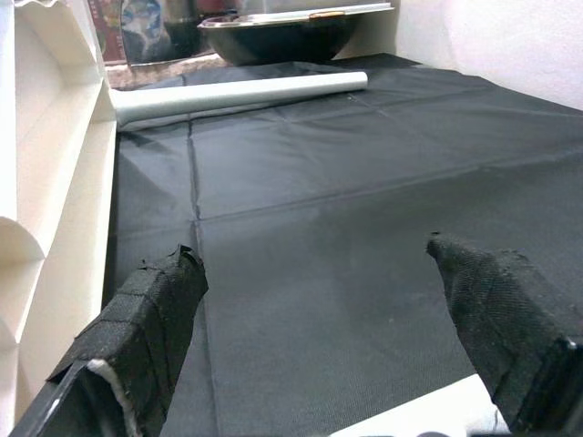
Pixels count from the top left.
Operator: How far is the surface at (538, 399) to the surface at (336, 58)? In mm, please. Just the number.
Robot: 955
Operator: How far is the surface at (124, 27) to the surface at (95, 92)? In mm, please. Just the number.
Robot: 766
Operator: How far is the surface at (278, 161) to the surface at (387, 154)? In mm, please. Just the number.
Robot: 133
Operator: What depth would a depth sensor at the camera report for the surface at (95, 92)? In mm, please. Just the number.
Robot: 387
